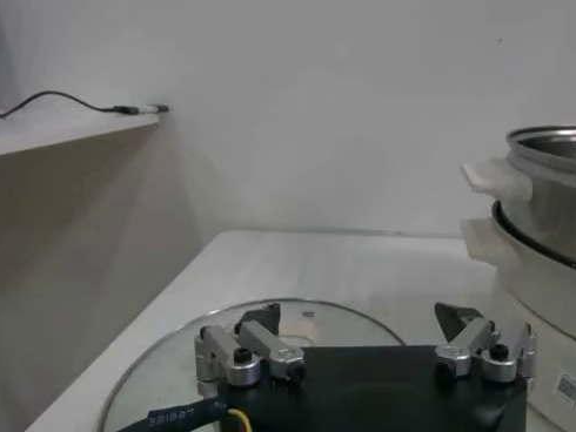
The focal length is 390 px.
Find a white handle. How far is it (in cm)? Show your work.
Pixel: (495, 180)
Edges: (466, 179), (529, 179)
Apparent size = 529 - 466 = 63 px
Physical size: about 4.8 cm
Distance from the camera = focal length * physical size / apparent size = 390 * 4.8 / 63 = 29.7 cm
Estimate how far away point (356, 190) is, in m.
0.685
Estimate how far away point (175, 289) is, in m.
0.529
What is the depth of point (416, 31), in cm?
58.1
